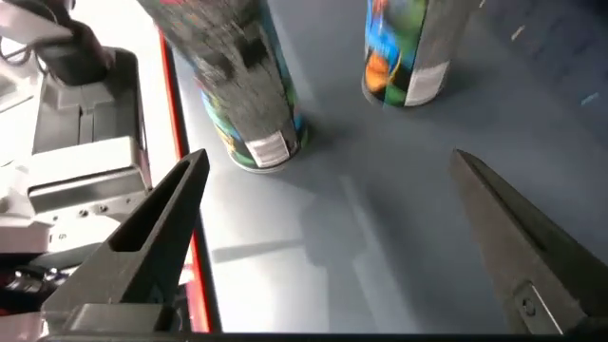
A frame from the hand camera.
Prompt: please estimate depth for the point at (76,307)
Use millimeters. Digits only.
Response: 63

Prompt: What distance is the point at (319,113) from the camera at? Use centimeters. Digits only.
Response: 26.5

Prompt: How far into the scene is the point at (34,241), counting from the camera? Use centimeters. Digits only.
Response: 37.6

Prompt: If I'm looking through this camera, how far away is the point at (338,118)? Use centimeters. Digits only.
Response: 26.0

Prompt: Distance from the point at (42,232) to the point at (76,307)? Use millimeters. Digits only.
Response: 433

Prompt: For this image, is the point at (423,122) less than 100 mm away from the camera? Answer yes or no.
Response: No

